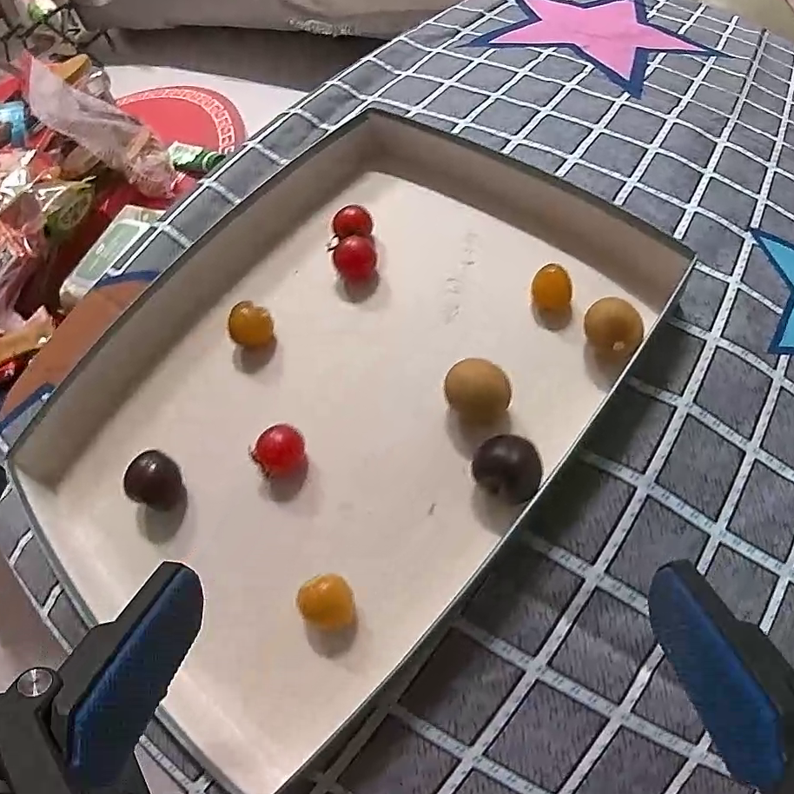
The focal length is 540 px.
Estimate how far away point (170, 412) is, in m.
0.24
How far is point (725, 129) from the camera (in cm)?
29.6
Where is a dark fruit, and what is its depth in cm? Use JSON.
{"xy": [506, 466], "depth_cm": 19.4}
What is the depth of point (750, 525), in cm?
19.4
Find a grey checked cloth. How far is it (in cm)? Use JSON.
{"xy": [540, 792], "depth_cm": 16.2}
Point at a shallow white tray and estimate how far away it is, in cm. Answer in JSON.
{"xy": [386, 510], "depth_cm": 21.3}
